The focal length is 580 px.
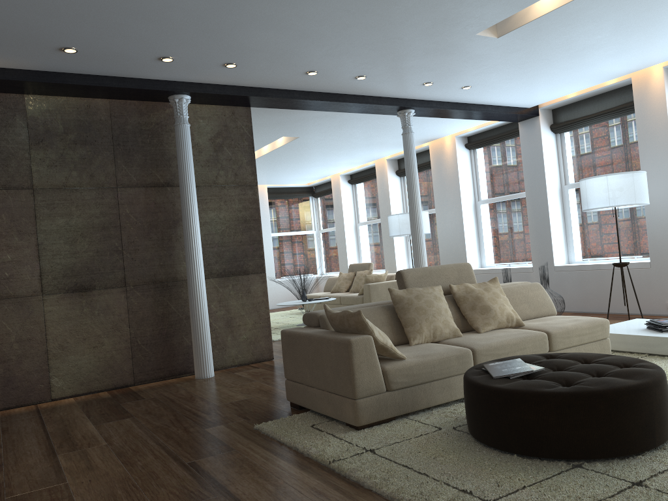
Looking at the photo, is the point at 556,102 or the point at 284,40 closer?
the point at 284,40

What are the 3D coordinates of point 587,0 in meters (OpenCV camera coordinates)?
(2.07, -2.05, 4.73)

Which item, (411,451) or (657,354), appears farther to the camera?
(657,354)

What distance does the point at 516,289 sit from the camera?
17.1 feet

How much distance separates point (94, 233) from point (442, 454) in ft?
13.6

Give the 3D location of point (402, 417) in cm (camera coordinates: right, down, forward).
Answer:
(44, 108, 376)

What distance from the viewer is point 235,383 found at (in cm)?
544

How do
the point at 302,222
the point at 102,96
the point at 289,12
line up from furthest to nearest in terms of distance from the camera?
the point at 302,222, the point at 102,96, the point at 289,12

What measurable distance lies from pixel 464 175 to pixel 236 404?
6.78m

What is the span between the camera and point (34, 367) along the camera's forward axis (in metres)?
5.37

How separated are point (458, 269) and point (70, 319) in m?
3.67

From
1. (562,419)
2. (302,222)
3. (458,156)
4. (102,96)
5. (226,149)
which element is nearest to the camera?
(562,419)

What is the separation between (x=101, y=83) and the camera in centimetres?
541

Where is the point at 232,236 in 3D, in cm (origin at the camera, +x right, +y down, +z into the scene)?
(-113, -16, 643)

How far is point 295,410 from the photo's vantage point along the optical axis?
4.26 m

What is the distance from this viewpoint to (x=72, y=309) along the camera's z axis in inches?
219

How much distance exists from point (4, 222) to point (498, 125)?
7.28m

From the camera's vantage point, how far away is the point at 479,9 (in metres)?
4.71

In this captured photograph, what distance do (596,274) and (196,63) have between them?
19.2 ft

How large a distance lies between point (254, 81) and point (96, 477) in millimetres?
4152

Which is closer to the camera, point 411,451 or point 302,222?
point 411,451

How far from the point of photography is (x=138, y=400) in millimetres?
5122

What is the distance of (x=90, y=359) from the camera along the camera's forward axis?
5611 mm
